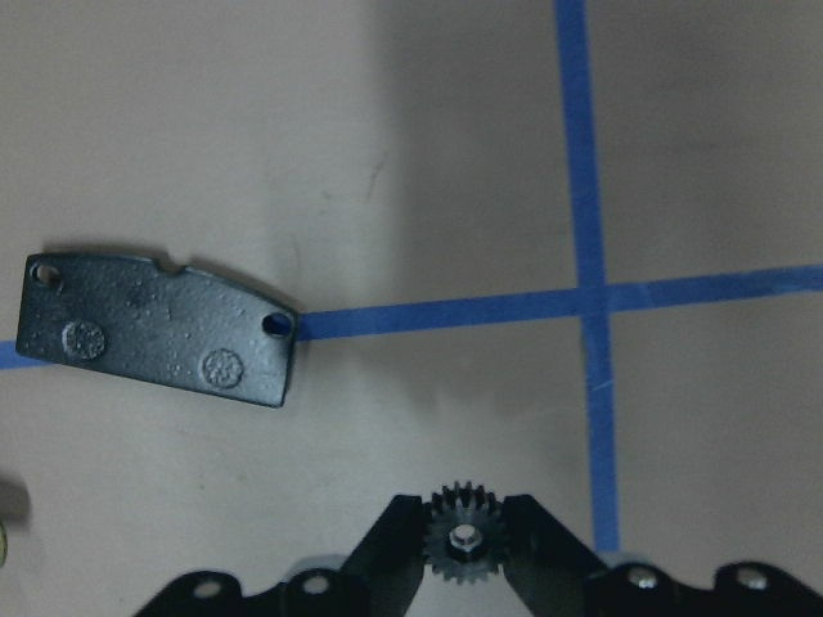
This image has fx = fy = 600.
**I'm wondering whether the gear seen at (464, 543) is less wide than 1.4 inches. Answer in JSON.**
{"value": true}

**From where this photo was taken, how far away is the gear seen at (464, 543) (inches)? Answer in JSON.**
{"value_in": 5.4}

